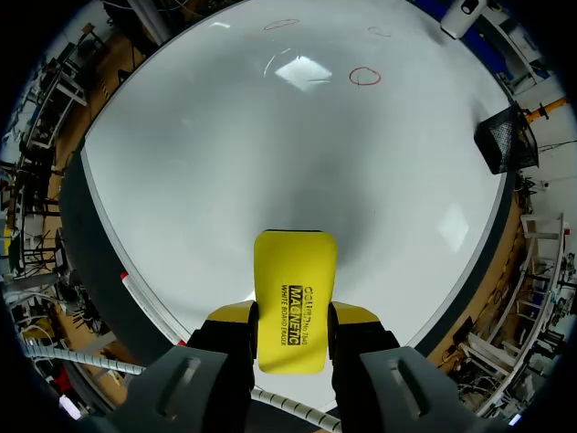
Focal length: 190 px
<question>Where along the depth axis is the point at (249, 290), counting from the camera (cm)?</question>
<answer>The point at (249, 290) sits about 16cm away.</answer>
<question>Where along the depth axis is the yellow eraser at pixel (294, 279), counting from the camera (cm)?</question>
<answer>The yellow eraser at pixel (294, 279) sits about 11cm away.</answer>
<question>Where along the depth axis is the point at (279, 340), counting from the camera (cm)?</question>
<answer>The point at (279, 340) sits about 11cm away.</answer>
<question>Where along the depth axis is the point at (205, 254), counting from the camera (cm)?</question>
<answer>The point at (205, 254) sits about 16cm away.</answer>
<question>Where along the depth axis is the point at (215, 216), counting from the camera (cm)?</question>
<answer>The point at (215, 216) sits about 17cm away.</answer>
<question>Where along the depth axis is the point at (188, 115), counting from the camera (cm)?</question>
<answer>The point at (188, 115) sits about 17cm away.</answer>
